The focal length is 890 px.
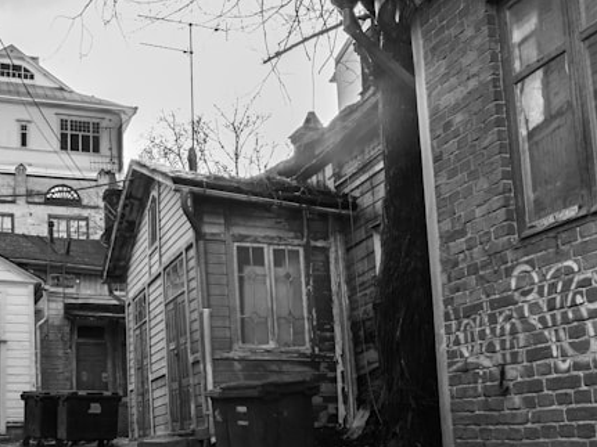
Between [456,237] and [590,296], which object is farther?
[456,237]

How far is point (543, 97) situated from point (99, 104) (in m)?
33.6

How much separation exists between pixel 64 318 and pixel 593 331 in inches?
913

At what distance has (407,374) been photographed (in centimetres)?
857

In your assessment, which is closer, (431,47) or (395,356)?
(431,47)

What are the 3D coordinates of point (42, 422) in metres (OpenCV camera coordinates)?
(-5.46, 4.25, 18.34)

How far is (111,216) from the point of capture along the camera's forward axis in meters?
19.9

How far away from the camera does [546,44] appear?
614 centimetres

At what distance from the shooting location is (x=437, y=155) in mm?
6993

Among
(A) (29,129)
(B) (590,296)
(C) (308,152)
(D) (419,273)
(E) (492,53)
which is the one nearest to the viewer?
(B) (590,296)

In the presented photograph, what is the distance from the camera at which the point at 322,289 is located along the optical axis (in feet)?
44.8

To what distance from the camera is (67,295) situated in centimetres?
2708

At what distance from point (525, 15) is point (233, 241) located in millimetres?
7699

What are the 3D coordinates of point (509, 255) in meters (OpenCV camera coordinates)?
(1.41, 0.22, 6.13)

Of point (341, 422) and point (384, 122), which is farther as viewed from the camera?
point (341, 422)

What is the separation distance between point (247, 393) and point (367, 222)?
14.3ft

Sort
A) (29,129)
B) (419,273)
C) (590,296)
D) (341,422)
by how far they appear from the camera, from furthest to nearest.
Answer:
1. (29,129)
2. (341,422)
3. (419,273)
4. (590,296)

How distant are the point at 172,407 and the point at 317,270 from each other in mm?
3494

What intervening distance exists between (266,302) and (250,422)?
3972 mm

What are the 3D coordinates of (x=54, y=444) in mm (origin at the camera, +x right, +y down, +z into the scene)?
(-5421, 4932, 19143)

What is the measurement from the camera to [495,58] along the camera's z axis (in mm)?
6487

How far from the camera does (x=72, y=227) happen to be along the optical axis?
1388 inches

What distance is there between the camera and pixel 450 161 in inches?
268
